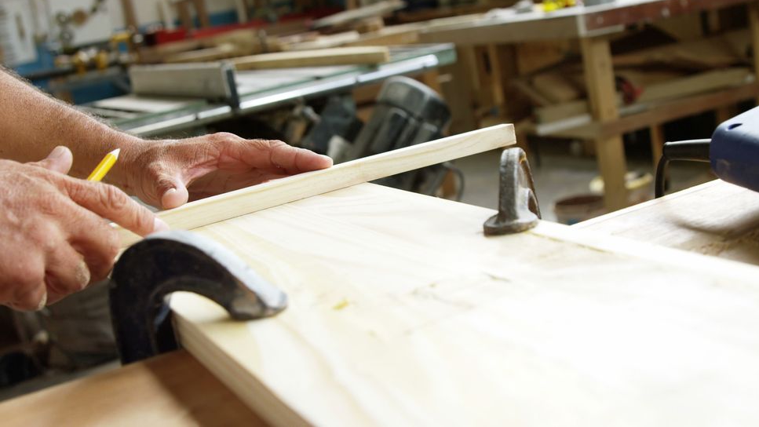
Q: Can I get the width of the metal clamp located at (173,275) (centimeters)?
A: 10.9 cm
Q: Which one's further back, the metal clamp located at (173,275) or the table saw located at (247,89)?
A: the table saw
Q: depth from camera for the scrap wood piece located at (330,178)
In centimeters, please.
A: 107.5 cm
